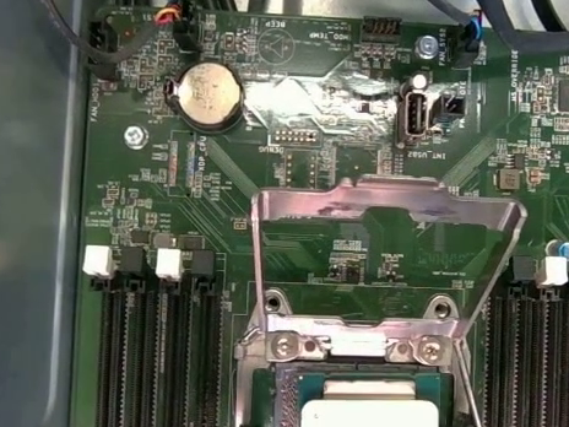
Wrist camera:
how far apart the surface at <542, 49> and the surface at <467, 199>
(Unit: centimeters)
about 5.4 centimeters
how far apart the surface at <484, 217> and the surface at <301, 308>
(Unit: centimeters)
about 6.9 centimeters
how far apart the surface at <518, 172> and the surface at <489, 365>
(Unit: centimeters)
about 6.5 centimeters
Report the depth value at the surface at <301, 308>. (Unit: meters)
about 0.158 meters
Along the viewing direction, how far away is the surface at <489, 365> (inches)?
about 6.0 inches
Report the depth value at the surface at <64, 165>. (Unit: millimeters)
about 157 millimeters
